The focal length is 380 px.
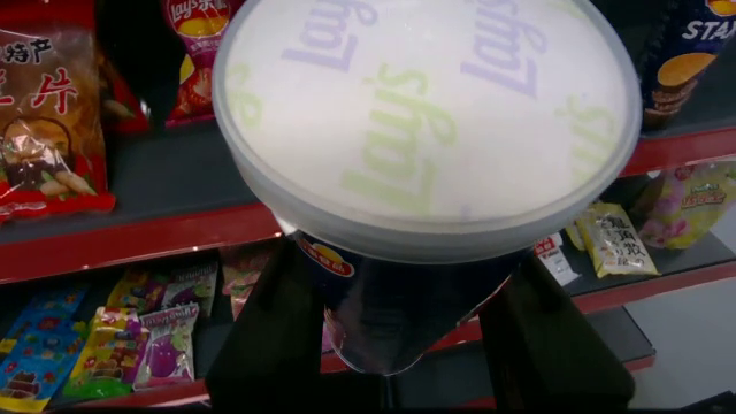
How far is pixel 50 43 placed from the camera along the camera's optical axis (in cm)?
39.3

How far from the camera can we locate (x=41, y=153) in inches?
14.43

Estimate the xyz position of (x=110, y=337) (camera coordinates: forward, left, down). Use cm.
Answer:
(70.2, 48.5, 22.6)

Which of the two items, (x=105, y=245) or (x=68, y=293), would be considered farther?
(x=68, y=293)

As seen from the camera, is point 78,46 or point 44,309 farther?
point 44,309

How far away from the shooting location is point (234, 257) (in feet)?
2.701

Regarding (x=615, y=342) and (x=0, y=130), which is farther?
(x=615, y=342)

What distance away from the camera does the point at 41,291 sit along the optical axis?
2.547 feet

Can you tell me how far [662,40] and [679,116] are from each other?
0.104 m

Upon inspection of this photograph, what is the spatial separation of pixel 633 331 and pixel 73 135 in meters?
1.408

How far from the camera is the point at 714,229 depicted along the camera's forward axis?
918mm

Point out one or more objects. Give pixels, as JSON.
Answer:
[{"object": "held can", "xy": [426, 115]}]

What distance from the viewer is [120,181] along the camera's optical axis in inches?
16.27

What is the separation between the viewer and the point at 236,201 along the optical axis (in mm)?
383

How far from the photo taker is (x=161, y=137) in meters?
0.475

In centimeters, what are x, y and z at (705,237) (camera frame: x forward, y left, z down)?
(88.4, -79.8, 4.7)

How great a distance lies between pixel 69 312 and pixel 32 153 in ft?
1.740

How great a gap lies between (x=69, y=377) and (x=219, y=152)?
0.555m
